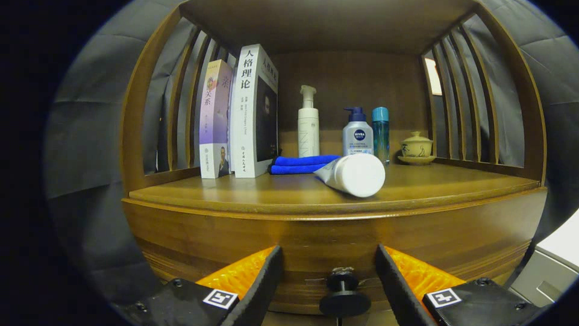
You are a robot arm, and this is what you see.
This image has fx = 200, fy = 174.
the blue-capped pump bottle @ (358, 133) depth (from camera) ... 14.5 inches
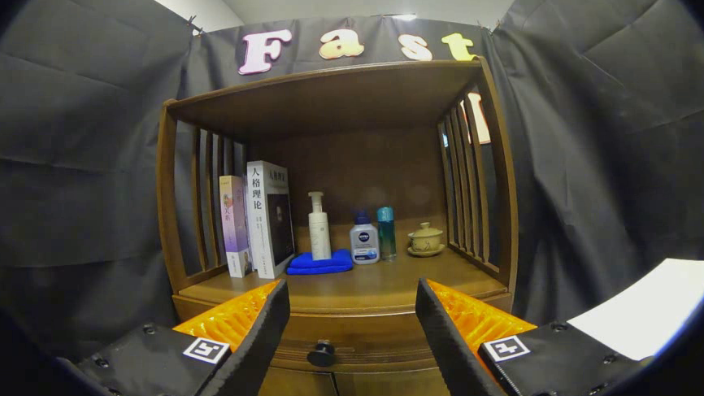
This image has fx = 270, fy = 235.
the drawer @ (350, 340) depth (from camera) ... 13.5 inches
